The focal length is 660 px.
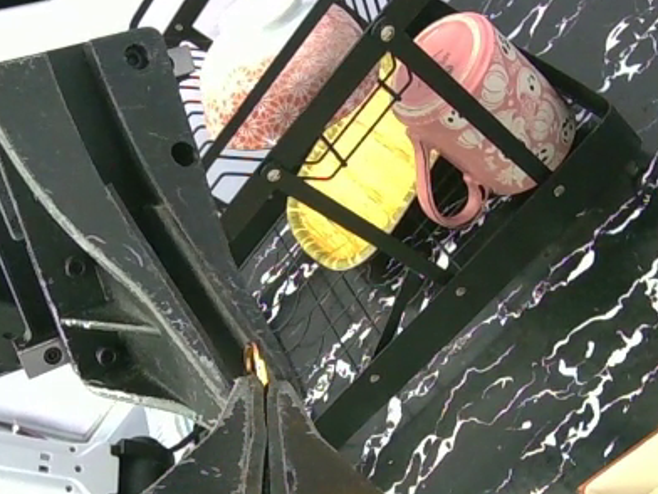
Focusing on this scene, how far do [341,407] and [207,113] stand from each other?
25.5cm

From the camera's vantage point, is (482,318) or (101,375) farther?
(482,318)

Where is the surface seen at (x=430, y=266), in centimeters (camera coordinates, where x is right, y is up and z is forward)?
(7.1, -1.4, 47.1)

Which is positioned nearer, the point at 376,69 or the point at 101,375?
the point at 101,375

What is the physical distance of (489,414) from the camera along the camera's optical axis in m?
0.493

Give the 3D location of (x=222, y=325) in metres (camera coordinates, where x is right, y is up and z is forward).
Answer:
(-0.027, -0.020, 0.165)

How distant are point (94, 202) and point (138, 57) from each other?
0.168 ft

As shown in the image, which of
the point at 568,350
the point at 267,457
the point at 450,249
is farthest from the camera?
the point at 450,249

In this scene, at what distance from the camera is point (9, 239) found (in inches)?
7.89

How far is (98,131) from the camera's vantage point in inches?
7.56

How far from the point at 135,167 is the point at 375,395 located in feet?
1.248

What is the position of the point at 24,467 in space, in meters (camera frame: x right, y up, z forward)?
(-0.251, -0.181, 0.508)

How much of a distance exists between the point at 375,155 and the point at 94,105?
18.58 inches

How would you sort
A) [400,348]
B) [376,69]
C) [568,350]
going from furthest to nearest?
[400,348] > [568,350] > [376,69]

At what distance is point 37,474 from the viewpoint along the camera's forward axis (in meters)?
0.513

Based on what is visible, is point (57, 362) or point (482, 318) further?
point (482, 318)

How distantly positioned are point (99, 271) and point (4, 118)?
0.050 metres

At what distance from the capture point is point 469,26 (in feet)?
1.507

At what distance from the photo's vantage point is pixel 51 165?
0.565ft

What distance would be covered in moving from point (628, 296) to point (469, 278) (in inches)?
4.13

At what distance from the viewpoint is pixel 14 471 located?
1.646ft

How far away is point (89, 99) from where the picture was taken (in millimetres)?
193

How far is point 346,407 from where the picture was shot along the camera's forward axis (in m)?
0.524
